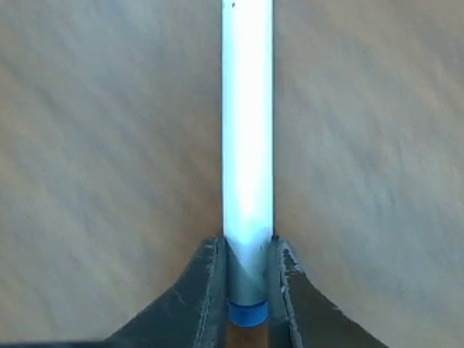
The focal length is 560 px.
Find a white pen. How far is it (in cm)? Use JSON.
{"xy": [246, 91], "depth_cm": 13.9}
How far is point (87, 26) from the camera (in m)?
0.144
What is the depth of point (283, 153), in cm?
15.0
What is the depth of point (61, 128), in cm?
14.6
